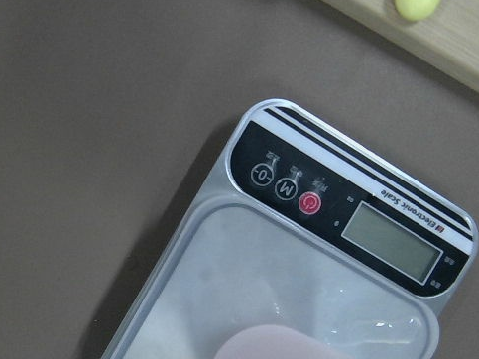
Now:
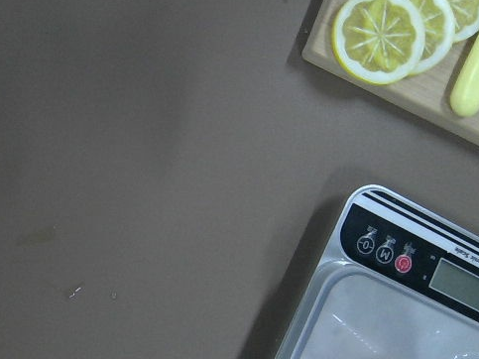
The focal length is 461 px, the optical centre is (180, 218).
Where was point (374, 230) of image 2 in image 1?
[275, 157]
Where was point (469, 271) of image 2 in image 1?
[398, 222]
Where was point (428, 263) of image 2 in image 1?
[344, 206]
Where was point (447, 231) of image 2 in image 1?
[373, 168]
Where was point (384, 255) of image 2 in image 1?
[285, 190]
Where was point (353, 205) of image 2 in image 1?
[250, 123]
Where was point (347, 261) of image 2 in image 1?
[235, 192]
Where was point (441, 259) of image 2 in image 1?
[362, 203]
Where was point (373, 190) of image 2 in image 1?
[279, 106]
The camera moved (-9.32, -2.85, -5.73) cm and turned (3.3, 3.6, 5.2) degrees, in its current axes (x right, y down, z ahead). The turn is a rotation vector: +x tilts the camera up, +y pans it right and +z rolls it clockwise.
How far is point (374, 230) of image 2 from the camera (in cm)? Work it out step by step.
In image 1: (275, 157)
Lens distortion: small
Without the rotation = (275, 157) rotated by (-3.3, -3.6, -5.2) degrees = (240, 177)
Shift in x = 240 - 374 = -134 px
Pixels from centre = 240 - 180 = 60 px
Depth = (focal length * move right - pixels from centre * move ahead) / shift = (461 * (-9.32) - 60 * (-5.73)) / (-134) = (-4296.52 - (-343.8)) / (-134) = -3952.72 / (-134) = 29.5 cm
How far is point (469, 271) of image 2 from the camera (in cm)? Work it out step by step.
In image 1: (398, 222)
Lens distortion: small
Without the rotation = (398, 222) rotated by (-3.3, -3.6, -5.2) degrees = (364, 230)
Shift in x = 364 - 469 = -105 px
Pixels from centre = 364 - 180 = 184 px
Depth = (focal length * move right - pixels from centre * move ahead) / shift = (461 * (-9.32) - 184 * (-5.73)) / (-105) = (-4296.52 - (-1054.32)) / (-105) = -3242.2 / (-105) = 30.9 cm
